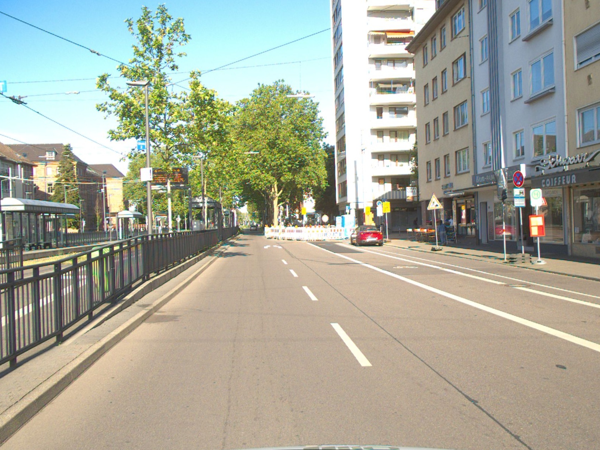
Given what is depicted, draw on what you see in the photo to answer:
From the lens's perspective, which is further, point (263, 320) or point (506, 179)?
point (506, 179)

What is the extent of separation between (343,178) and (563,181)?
57.0 m

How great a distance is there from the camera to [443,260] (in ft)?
84.1

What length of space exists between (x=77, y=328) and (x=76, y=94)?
506 inches

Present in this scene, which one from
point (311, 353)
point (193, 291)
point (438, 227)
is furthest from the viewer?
point (438, 227)

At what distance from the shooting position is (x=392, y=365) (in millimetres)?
6701

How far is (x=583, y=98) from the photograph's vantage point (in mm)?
23130

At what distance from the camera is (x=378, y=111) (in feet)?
252

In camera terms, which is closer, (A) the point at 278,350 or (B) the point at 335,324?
(A) the point at 278,350

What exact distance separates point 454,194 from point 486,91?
6.42 m

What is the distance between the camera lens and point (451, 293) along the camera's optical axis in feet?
45.1

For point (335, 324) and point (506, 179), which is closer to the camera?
point (335, 324)

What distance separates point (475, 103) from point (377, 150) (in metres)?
37.7

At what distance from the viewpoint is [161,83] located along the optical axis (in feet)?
60.3

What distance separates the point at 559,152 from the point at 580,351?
19.9 m

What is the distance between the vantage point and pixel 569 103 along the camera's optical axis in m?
24.2

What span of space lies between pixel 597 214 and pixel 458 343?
1779 centimetres

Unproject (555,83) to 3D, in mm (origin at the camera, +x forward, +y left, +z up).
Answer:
(25303, -10817, 5710)

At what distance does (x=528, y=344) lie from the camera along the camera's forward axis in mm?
7879

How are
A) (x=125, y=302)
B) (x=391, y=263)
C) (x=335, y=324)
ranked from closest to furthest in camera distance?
(x=335, y=324) < (x=125, y=302) < (x=391, y=263)

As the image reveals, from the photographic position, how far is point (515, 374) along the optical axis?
6282 millimetres

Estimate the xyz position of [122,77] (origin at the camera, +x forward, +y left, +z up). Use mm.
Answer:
(19209, 5592, 4429)

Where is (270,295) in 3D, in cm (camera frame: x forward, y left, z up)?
(1364, 66, -150)
